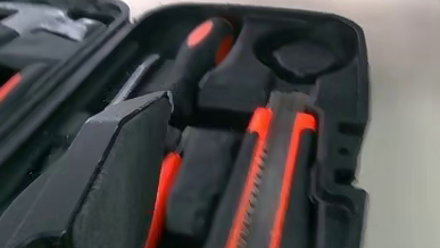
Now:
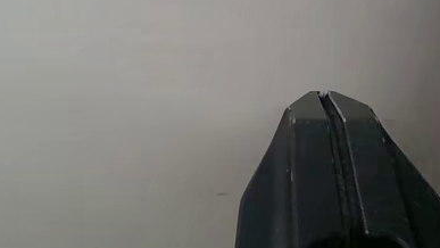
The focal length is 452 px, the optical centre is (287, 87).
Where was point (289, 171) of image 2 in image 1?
on the gripper
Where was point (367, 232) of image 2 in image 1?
on the gripper
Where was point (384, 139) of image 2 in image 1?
on the gripper
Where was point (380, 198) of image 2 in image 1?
on the gripper
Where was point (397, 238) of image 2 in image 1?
on the gripper
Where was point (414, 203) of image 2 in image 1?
on the gripper
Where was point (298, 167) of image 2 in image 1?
on the gripper
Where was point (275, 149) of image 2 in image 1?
on the gripper
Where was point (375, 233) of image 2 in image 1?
on the gripper
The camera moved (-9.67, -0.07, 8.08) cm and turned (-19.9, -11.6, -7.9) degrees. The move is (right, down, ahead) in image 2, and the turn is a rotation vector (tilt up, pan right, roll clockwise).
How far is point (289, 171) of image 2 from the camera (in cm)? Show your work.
Same point in image 1: it moves with the camera, so can't triangulate
Estimated depth ≈ 6.9 cm
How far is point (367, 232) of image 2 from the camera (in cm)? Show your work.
Same point in image 1: it moves with the camera, so can't triangulate
Estimated depth ≈ 6.0 cm
